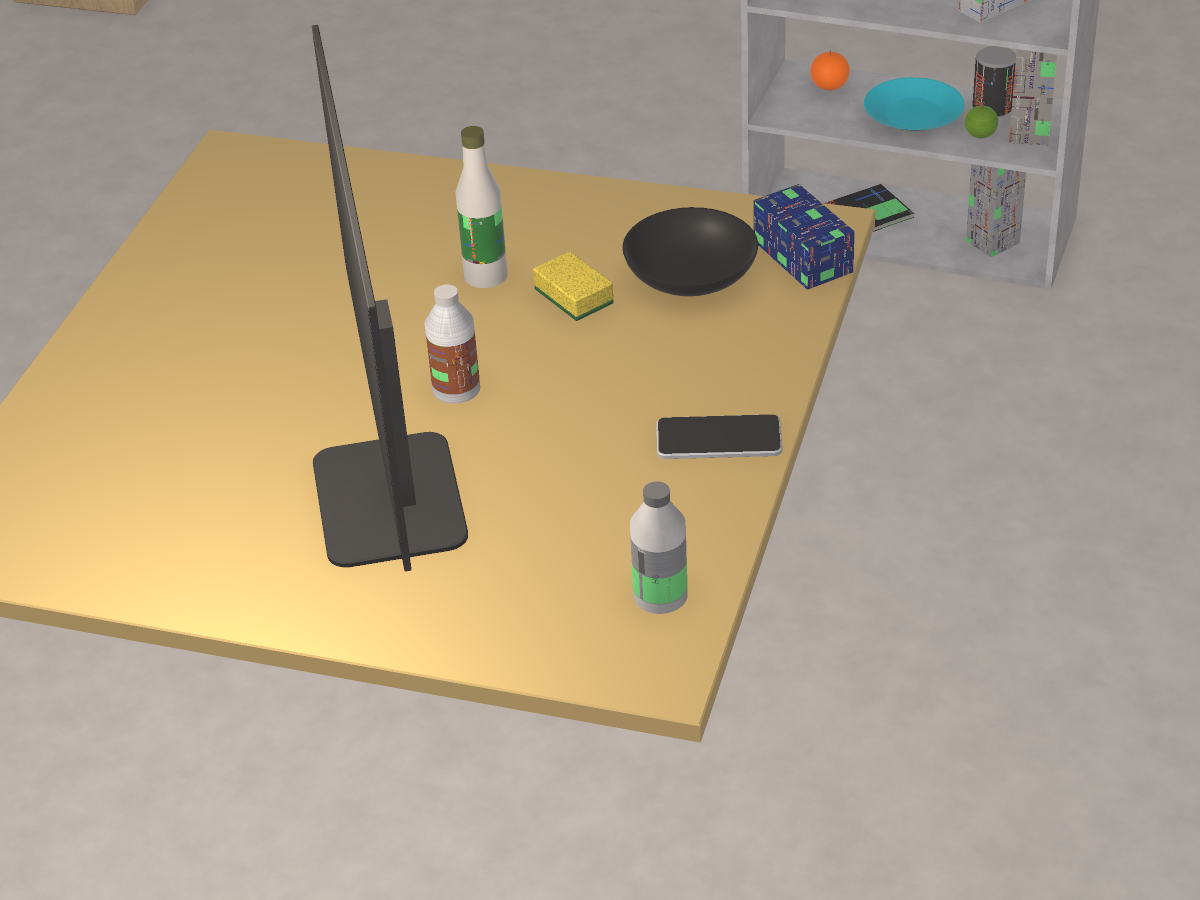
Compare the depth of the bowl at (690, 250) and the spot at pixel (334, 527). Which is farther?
the bowl at (690, 250)
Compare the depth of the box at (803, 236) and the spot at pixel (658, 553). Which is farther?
the box at (803, 236)
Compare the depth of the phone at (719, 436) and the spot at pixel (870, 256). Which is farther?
the spot at pixel (870, 256)
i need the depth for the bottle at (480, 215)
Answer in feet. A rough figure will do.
~10 feet
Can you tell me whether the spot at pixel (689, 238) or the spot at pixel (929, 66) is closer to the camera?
the spot at pixel (689, 238)
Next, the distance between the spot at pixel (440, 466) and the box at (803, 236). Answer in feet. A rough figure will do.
~2 feet
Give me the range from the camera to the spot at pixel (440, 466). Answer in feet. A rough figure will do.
~9 feet
